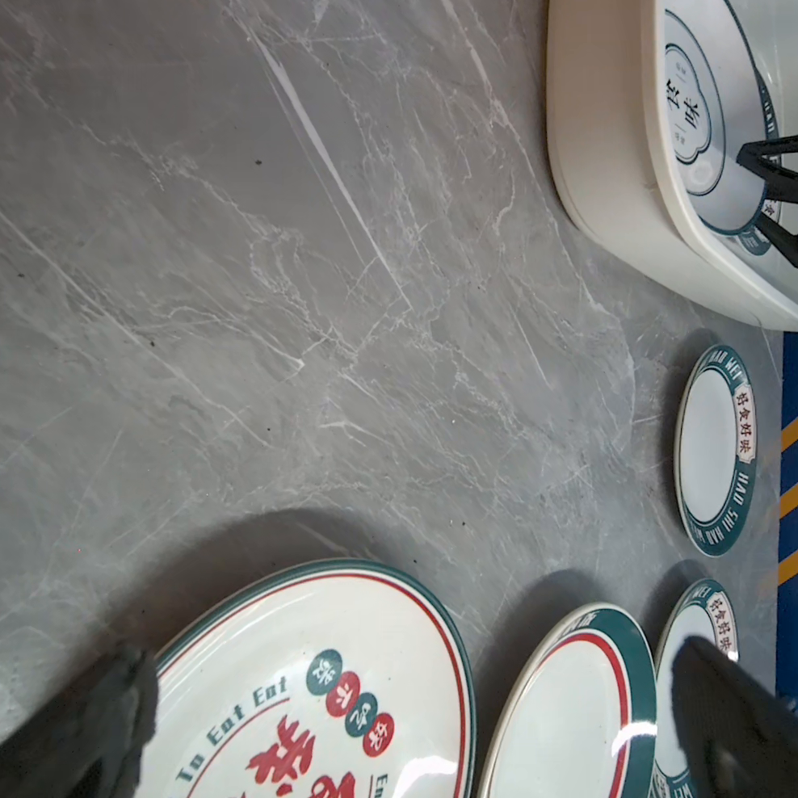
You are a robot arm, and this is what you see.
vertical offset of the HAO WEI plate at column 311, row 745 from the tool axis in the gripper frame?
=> down: 0.162 m
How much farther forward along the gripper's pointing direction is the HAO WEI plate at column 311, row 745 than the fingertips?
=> approx. 0.083 m
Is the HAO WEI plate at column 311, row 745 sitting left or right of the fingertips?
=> left
